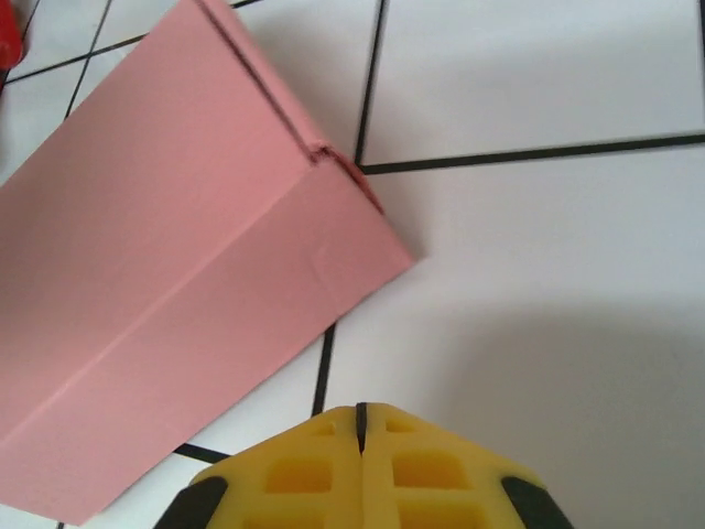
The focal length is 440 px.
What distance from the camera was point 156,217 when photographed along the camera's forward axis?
122 mm

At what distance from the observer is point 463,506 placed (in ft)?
0.186

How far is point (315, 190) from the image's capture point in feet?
0.350

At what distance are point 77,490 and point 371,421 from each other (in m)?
0.119

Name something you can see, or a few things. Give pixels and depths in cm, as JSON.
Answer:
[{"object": "paper box", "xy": [166, 298], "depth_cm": 11.1}]

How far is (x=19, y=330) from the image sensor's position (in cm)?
13.4

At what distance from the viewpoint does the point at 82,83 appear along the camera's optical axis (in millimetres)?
260

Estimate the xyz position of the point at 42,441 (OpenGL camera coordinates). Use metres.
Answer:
(-0.089, -0.049, -0.124)

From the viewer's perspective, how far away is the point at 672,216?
0.106 m

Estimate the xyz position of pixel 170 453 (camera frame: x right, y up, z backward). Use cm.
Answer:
(-6.1, -6.2, -14.5)

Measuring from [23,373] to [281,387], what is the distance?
2.96 inches

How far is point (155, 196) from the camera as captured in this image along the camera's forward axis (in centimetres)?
12.5

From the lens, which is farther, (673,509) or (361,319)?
(361,319)

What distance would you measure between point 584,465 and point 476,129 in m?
0.097

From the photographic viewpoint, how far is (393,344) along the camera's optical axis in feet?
0.415

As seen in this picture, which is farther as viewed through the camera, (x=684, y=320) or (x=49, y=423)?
(x=49, y=423)

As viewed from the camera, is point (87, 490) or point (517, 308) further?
point (87, 490)

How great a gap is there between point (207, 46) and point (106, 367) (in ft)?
0.334
